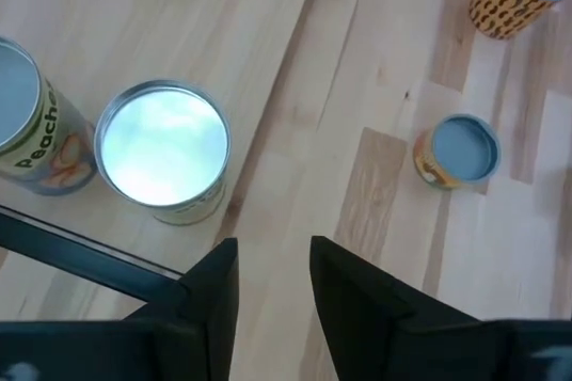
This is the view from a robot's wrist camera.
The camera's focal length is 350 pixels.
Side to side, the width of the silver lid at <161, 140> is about 0.066 m.
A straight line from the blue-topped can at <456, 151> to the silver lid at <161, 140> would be 0.272 m long.
